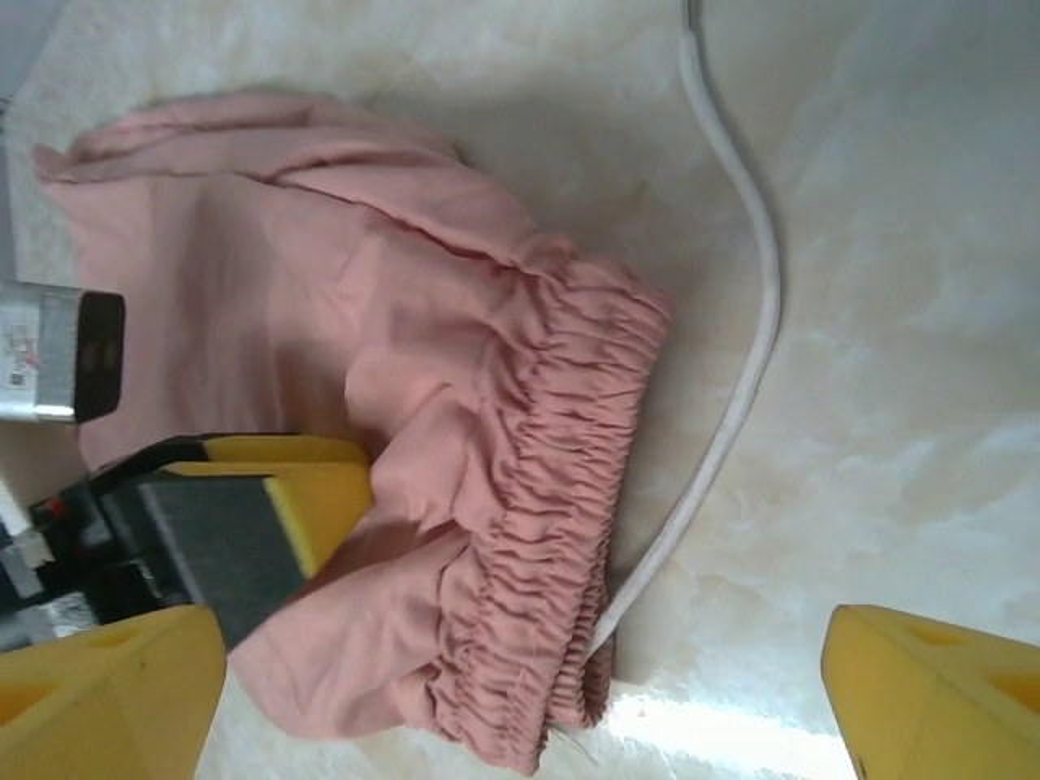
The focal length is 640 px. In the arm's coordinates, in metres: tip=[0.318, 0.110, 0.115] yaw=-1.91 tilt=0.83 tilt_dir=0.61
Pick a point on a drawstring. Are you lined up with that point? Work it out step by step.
Drawstring: pixel (691, 57)
Where the gripper would land if lowered straight down: (775, 527)
Error right in the picture ≈ -0.021 m
Error up in the picture ≈ 0.132 m
Picture right, in the arm's axes = (cos(yaw), sin(yaw)) = (cos(-1.91), sin(-1.91)) = (-0.333, -0.943)
Picture up, in the arm's axes = (-sin(yaw), cos(yaw)) = (0.943, -0.333)
Move = error right × picture right + error up × picture up = -0.021 × (-0.333, -0.943) + 0.132 × (0.943, -0.333) = (0.131, -0.024) m
Goal = tip + move = (0.318, 0.110) + (0.131, -0.024) = (0.449, 0.086) m
Distance to move = √(0.131² + (-0.024)²) = 0.133 m
Lined up (within 0.02 m)? 0.133 ≥ 0.02, so no
